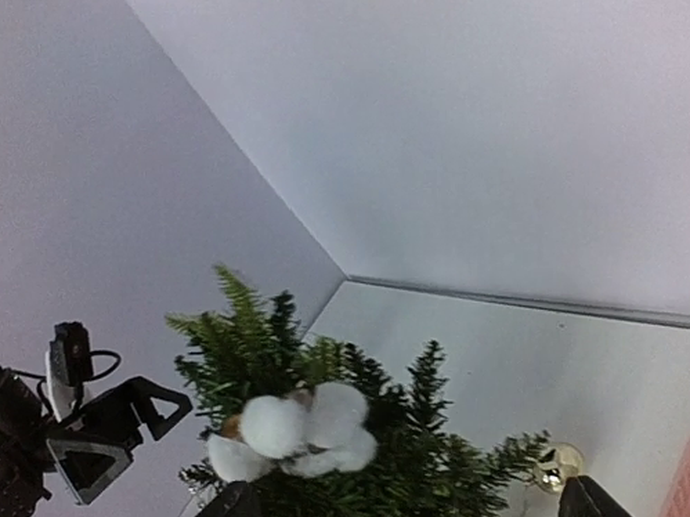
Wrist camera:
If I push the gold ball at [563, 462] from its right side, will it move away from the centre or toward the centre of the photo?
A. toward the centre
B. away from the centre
A. toward the centre
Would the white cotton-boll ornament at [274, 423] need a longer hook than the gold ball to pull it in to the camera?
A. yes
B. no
B. no
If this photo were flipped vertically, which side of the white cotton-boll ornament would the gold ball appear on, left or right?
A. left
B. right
B. right
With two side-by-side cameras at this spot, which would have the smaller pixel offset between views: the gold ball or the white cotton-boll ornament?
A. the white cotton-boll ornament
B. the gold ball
B. the gold ball
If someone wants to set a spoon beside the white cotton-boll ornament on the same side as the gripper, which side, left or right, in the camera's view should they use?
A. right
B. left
A. right
